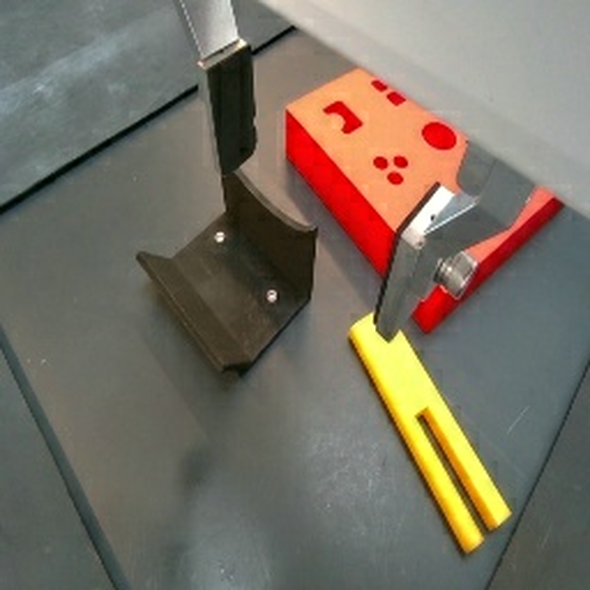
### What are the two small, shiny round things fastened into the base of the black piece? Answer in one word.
Screws

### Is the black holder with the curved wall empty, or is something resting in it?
The black holder is empty.

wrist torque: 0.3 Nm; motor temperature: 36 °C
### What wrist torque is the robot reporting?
The wrist torque is 0.3 Nm.

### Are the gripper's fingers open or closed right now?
The gripper is open, with its fingers spread well apart.

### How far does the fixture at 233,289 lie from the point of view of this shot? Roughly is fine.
Its depth is about 13 inches.

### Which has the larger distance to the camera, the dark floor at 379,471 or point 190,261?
Farther: point 190,261

